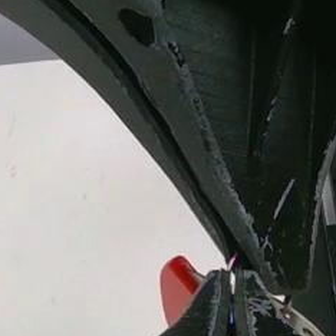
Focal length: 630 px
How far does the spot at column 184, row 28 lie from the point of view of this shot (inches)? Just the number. 5.8
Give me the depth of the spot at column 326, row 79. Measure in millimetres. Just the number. 160
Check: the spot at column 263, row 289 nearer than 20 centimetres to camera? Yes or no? yes
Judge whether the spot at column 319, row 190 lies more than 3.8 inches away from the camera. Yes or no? yes
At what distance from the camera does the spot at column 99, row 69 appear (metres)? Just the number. 0.150
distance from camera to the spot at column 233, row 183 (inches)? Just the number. 5.9
